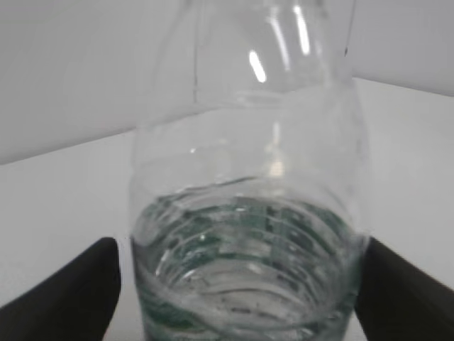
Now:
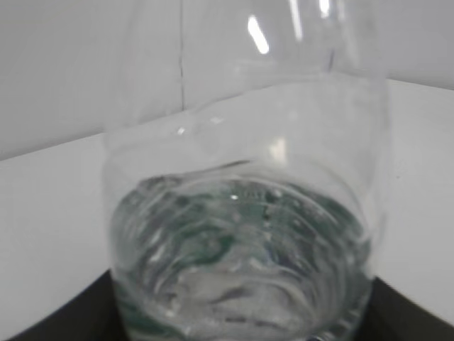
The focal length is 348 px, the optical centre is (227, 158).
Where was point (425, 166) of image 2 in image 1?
[427, 176]
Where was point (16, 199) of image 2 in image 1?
[37, 198]
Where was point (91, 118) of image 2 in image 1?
[107, 121]
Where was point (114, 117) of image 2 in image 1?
[128, 120]
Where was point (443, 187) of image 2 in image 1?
[442, 198]
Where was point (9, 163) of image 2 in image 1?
[30, 163]
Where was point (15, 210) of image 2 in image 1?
[36, 208]
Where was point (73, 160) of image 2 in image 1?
[89, 162]
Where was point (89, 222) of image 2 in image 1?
[105, 221]
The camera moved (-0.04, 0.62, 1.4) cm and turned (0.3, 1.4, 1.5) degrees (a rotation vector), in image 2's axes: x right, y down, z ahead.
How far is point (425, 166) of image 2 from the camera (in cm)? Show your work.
Match in image 1: (427, 176)
Lens distortion: small
With the camera's turn undone = (427, 176) rotated by (-0.3, -1.4, -1.5) degrees = (416, 173)
Shift in x = 416 - 425 = -9 px, too small to triangulate
Estimated depth ≈ 31.5 cm
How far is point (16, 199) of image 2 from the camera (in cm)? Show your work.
Match in image 1: (37, 198)
Lens distortion: small
With the camera's turn undone = (37, 198) rotated by (-0.3, -1.4, -1.5) degrees = (27, 206)
Shift in x = 27 - 16 = 11 px
Pixels from centre = 27 - 227 = -200 px
Depth = (focal length * move right - pixels from centre * move ahead) / shift = (348 * (-0.04) - (-200) * 1.4) / 11 = (-13.92 - (-280)) / 11 = 266.08 / 11 = 24.2 cm
